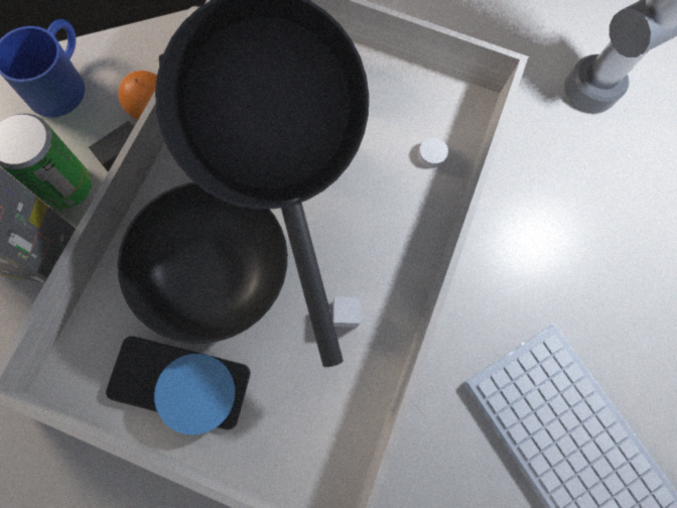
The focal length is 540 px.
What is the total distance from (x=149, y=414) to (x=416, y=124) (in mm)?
490

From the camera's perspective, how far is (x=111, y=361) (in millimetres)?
605

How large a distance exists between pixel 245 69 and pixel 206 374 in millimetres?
343

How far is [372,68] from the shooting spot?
0.740m

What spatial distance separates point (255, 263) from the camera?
64.1 centimetres

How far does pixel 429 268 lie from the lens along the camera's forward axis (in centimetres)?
66.2

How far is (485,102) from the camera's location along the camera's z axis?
735 millimetres

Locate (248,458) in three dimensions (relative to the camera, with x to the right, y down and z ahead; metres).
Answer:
(-0.099, 0.224, 0.585)

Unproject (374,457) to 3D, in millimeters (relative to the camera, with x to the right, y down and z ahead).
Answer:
(38, 219, 580)

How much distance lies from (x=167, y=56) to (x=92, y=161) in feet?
0.839

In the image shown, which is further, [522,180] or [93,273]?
[522,180]

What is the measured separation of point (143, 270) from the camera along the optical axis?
2.010 feet

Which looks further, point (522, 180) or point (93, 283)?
point (522, 180)

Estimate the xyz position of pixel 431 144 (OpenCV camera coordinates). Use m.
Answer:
(0.119, -0.141, 0.695)

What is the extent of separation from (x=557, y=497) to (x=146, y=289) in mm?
504

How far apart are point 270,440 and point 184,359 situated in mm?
131

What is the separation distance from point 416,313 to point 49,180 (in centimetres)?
44.6

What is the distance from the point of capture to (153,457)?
0.537m

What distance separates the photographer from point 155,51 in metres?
0.730

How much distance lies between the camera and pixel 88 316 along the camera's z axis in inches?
24.30
